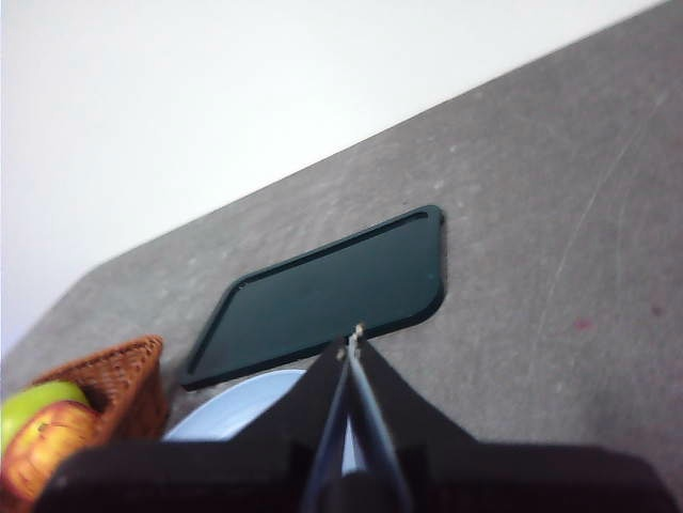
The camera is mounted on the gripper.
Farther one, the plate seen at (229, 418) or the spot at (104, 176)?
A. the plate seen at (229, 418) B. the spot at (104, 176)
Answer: B
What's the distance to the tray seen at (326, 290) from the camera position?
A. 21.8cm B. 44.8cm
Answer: B
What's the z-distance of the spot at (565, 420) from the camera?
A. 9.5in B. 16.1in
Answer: A
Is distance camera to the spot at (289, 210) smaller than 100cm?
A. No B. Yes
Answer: B
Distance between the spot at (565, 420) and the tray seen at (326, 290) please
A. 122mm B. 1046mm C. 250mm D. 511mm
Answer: C
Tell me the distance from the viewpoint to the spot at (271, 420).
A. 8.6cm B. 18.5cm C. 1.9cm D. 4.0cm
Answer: A
